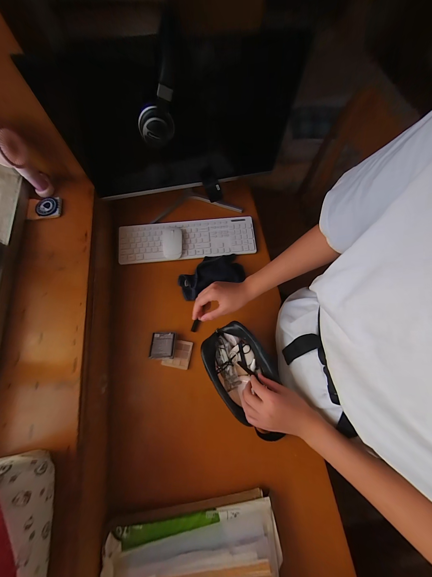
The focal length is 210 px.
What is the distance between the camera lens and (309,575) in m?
0.469

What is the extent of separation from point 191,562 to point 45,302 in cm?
60.3

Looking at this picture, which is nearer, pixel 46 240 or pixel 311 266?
pixel 311 266

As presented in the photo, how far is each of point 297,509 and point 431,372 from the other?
618 mm

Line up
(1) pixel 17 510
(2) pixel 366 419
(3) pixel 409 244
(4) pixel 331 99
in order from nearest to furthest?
(3) pixel 409 244, (2) pixel 366 419, (1) pixel 17 510, (4) pixel 331 99

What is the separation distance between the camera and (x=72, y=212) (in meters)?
0.584

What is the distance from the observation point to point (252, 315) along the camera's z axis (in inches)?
25.11

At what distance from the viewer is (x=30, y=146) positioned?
549 millimetres

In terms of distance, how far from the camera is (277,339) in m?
0.548

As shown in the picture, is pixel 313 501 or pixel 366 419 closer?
pixel 366 419

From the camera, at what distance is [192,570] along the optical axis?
1.268 feet

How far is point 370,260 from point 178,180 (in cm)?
81.6

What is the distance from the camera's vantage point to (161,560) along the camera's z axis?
39.4 cm

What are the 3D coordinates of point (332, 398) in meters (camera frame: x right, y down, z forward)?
(0.192, 0.182, 0.350)

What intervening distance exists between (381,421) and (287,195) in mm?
1171

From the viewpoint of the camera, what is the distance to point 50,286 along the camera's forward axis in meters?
0.515

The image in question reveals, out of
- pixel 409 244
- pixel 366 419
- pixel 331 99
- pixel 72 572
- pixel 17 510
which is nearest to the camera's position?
pixel 409 244

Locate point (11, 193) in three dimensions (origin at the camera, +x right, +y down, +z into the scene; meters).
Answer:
(-0.535, -0.247, 0.553)

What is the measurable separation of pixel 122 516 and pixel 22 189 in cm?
81.6

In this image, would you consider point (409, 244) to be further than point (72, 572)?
No

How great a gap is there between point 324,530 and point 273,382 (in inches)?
17.51

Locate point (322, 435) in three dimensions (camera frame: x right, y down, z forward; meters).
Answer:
(0.179, 0.246, 0.354)

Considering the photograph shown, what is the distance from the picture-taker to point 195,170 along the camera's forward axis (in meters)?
0.864
